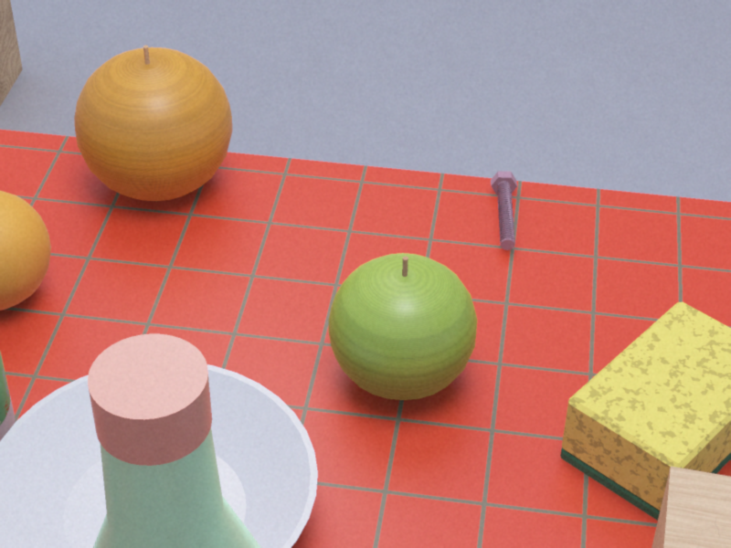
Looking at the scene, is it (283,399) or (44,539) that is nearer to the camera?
(44,539)

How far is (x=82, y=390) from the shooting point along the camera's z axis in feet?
2.092

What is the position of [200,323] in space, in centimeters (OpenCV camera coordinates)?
(-8.2, 2.5, 70.4)

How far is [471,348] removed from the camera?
25.53 inches

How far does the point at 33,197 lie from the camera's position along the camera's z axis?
30.62 inches

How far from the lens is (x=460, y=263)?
0.740 metres

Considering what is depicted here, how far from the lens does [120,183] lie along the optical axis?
0.743m

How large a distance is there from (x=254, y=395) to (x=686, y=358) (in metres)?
0.195

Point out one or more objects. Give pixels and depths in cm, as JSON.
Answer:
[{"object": "sponge", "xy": [655, 409], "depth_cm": 61.0}]

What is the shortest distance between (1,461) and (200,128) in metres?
0.214

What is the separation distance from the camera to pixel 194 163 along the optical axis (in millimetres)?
739

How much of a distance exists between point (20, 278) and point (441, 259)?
0.215 m

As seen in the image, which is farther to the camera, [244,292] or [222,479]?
[244,292]

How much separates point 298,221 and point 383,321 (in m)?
0.154

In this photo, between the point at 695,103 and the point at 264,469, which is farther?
the point at 695,103

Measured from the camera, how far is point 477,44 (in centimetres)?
257.3

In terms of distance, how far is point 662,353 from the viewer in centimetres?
63.7

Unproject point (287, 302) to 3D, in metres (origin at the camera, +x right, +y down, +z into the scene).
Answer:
(-0.040, 0.015, 0.716)
